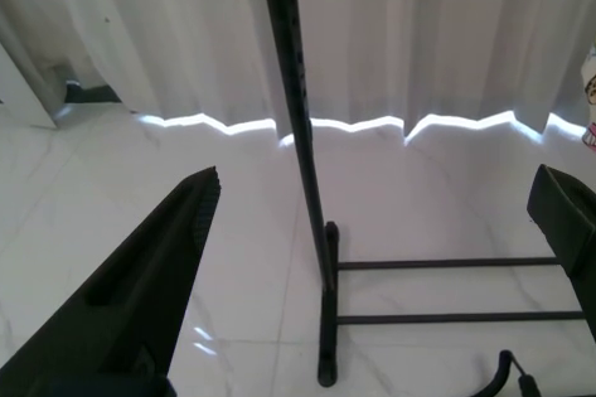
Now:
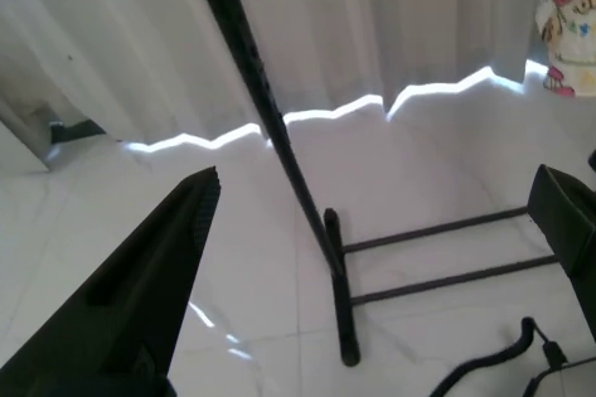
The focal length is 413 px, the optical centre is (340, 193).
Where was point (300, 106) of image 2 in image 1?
[319, 113]
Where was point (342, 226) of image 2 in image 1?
[340, 242]
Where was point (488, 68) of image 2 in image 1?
[511, 112]
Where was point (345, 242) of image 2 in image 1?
[341, 259]
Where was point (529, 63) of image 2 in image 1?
[552, 116]
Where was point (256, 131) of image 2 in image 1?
[273, 127]
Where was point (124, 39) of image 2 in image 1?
[159, 14]
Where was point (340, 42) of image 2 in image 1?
[373, 59]
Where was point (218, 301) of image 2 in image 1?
[202, 293]
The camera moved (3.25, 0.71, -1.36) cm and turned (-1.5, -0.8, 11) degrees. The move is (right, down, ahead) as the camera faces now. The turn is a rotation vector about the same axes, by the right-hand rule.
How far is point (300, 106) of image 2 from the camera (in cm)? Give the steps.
In image 1: (319, 113)
Lens distortion: small
Corrected for the turn = (319, 113) rotated by (1.5, 0.8, -11) degrees = (309, 107)
Parallax in x = 309 - 300 = 9 px, too small to triangulate
Depth by eye ≈ 132.8 cm
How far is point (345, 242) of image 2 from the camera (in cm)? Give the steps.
In image 1: (341, 259)
Lens distortion: small
Corrected for the turn = (341, 259) rotated by (1.5, 0.8, -11) degrees = (358, 246)
Parallax in x = 358 - 345 = 13 px
Pixels from centre = 358 - 340 = 18 px
Depth = (focal length * move right - pixels from centre * move ahead) / parallax = (413 * 3.25 - 18 * (-1.36)) / 13 = (1342.25 - (-24.48)) / 13 = 1366.73 / 13 = 105.1 cm
